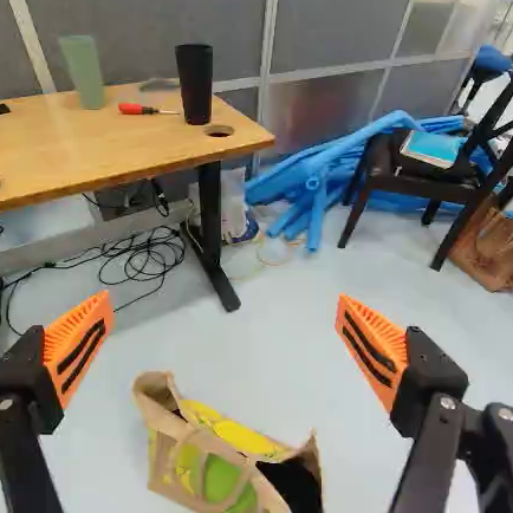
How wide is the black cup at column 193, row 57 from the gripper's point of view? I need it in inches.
2.8 in
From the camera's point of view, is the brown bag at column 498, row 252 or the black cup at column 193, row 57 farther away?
It's the brown bag.
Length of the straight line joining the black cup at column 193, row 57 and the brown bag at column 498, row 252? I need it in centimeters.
roughly 138.8 cm
